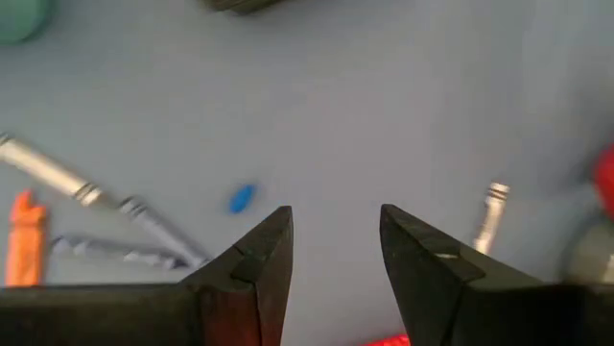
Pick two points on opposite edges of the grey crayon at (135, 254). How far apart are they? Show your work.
True size ≈ 9.0 cm
Edge pixels: (52, 242), (184, 261)
Size in the image = √((184 - 52)² + (261 - 242)²) = 133 px
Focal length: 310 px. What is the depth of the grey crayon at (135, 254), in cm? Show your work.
Distance from the camera = focal length × true size / size in the image = 310 × 9.0 / 133 = 21.0 cm
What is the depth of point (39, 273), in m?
0.22
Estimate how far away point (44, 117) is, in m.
0.21
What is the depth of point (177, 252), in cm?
22.0
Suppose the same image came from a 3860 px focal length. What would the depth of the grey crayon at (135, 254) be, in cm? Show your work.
Distance from the camera = focal length × true size / size in the image = 3860 × 9.0 / 133 = 261.2 cm
